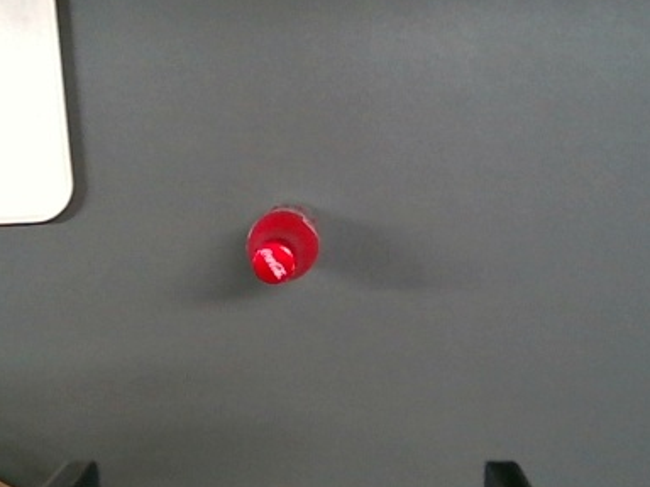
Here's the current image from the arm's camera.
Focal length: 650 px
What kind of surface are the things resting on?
They are on a plain, flat grey surface.
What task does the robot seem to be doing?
Possibly reaching for an object
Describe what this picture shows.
Seen from above, a red bottle-shaped object stands on a plain grey surface, with part of a white, round-cornered object at the upper left and dark gripper tips at the bottom edge.
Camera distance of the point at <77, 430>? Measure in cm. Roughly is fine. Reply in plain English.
61 centimetres or so.
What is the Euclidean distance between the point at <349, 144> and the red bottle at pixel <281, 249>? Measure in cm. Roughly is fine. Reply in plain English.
It comes to 20 centimetres.
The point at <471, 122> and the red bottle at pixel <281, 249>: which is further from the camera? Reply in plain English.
That's the point at <471, 122>.
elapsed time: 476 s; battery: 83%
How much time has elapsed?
The elapsed time is 476 s.
